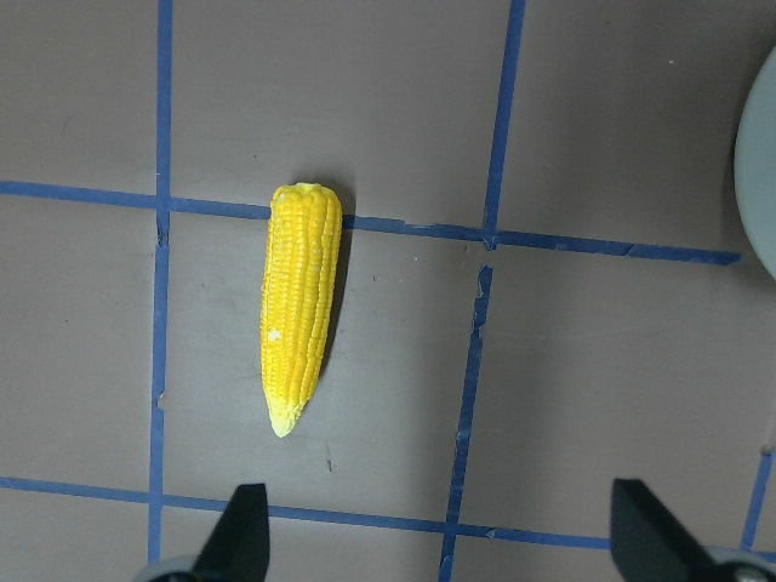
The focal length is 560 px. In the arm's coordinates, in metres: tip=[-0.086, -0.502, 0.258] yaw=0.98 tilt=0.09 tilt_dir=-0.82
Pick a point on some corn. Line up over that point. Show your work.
Corn: pixel (301, 303)
Spot straight below the gripper: (414, 302)
Gap right in the image ≈ -0.080 m
Gap up in the image ≈ 0.006 m
Image right, in the arm's axes = (cos(yaw), sin(yaw)) = (cos(0.98), sin(0.98)) = (0.557, 0.830)
Image up, in the arm's axes = (-sin(yaw), cos(yaw)) = (-0.830, 0.557)
Move = gap right × image right + gap up × image up = -0.080 × (0.557, 0.830) + 0.006 × (-0.830, 0.557) = (-0.050, -0.063) m
Target = tip + move = (-0.086, -0.502) + (-0.050, -0.063) = (-0.136, -0.565) m
Length of the move = √((-0.050)² + (-0.063)²) = 0.080 m
Lined up already (within 0.02 m)? 0.080 ≥ 0.02, so no
